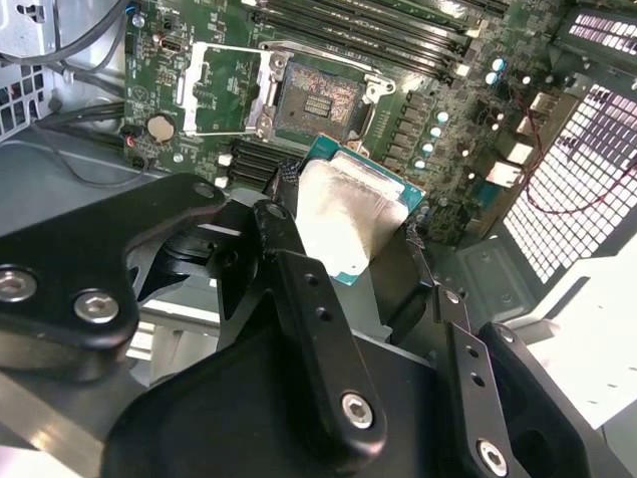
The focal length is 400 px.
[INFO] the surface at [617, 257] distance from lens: 20cm
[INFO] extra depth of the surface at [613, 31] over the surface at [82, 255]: 15cm
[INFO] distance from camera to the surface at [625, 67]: 21cm
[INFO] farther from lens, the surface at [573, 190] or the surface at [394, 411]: the surface at [573, 190]
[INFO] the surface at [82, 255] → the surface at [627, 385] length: 67cm
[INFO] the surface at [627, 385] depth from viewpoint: 53cm
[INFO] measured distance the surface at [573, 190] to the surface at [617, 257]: 6cm
